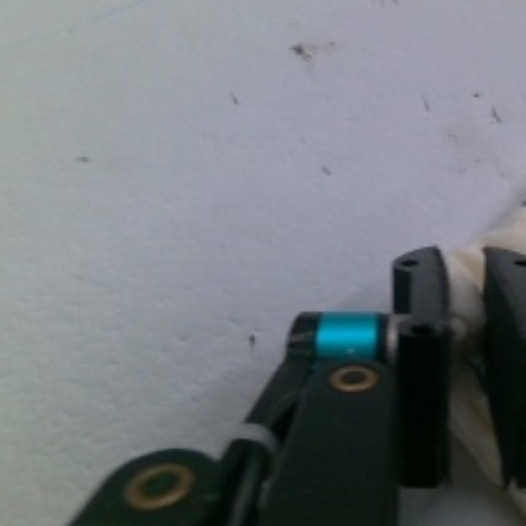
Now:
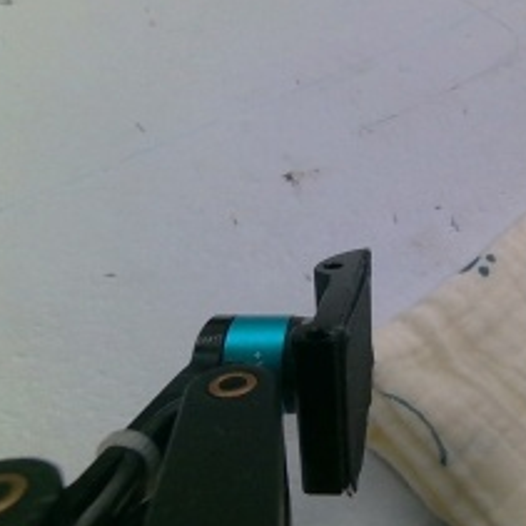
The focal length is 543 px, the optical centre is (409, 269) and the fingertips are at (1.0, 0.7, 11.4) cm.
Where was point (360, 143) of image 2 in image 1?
[382, 13]
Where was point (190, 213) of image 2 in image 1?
[180, 87]
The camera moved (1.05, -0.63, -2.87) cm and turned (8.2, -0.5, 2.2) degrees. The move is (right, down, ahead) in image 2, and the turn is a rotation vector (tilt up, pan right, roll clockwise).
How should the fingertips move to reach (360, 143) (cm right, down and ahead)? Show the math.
In image 1: (382, 13)
Lens distortion: small
Corrected for the turn = (382, 13) rotated by (-8.2, 0.5, -2.2) degrees = (380, 104)
Shift in y = 104 - 143 = -39 px
Pixels from centre = 104 - 269 = -165 px
Depth = (focal length * move down - pixels from centre * move ahead) / shift = (543 * (-0.63) - (-165) * (-2.87)) / (-39) = (-342.09 - 473.55) / (-39) = -815.64 / (-39) = 20.9 cm
Right of the camera = (x - centre x) * depth / focal length = (360 - 409) * 20.9 / 543 = -1.9 cm
Down from the camera = (y - centre y) * depth / focal length = (143 - 269) * 20.9 / 543 = -4.8 cm
From the fingertips = (right, down, depth) - fingertips = (-1.9, -4.8, 20.9) - (1.0, 0.7, 11.4) = (-2.9, -5.5, 9.5) cm
Between the fingers? no
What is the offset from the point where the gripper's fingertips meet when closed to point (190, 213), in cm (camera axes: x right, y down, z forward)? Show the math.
In image 1: (180, 87)
Lens distortion: small
Corrected for the turn = (180, 87) rotated by (-8.2, 0.5, -2.2) degrees = (188, 179)
Shift in y = 179 - 213 = -34 px
Pixels from centre = 179 - 269 = -90 px
Depth = (focal length * move down - pixels from centre * move ahead) / shift = (543 * (-0.63) - (-90) * (-2.87)) / (-34) = (-342.09 - 258.3) / (-34) = -600.39 / (-34) = 17.7 cm
Right of the camera = (x - centre x) * depth / focal length = (190 - 409) * 17.7 / 543 = -7.1 cm
Down from the camera = (y - centre y) * depth / focal length = (213 - 269) * 17.7 / 543 = -1.8 cm
From the fingertips = (right, down, depth) - fingertips = (-7.1, -1.8, 17.7) - (1.0, 0.7, 11.4) = (-8.1, -2.5, 6.3) cm
Between the fingers? no
